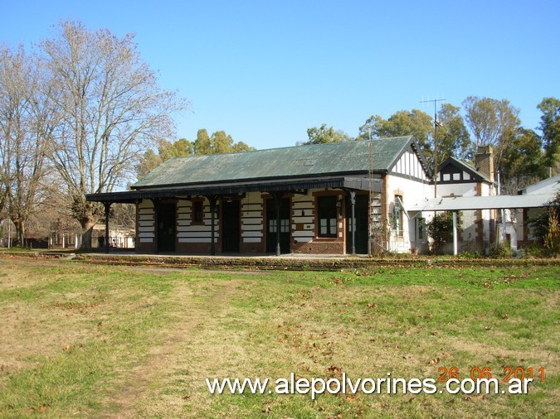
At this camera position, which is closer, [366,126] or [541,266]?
[541,266]

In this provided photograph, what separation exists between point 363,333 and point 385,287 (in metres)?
3.56

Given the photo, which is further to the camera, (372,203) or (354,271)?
(372,203)

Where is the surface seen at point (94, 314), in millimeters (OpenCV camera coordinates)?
(-3822, 2168, 11430)

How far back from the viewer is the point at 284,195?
2608 centimetres

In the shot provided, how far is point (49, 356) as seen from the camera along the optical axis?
333 inches

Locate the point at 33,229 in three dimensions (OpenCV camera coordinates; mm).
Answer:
(-29225, 2411, 65625)

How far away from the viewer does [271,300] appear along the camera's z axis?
12.2m

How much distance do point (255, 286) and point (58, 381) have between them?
6.94 m

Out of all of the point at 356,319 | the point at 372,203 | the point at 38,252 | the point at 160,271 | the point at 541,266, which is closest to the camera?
the point at 356,319

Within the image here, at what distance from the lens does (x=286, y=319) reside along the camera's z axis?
1054cm

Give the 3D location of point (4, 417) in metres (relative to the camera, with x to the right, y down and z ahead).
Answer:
(-3.12, 2.36, 6.27)

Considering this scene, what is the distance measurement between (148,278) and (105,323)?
5310 millimetres

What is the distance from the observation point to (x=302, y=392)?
675 centimetres

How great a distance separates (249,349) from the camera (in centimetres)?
841

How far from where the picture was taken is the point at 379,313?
1062cm

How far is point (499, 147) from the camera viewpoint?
61.8 meters

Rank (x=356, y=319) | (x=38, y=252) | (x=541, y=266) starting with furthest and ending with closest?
(x=38, y=252) → (x=541, y=266) → (x=356, y=319)

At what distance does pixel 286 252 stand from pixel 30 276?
11739 mm

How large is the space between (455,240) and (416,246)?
4.39 m

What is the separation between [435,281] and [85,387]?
8836 mm

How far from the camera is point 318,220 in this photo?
25156 millimetres

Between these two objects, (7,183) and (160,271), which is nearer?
(160,271)
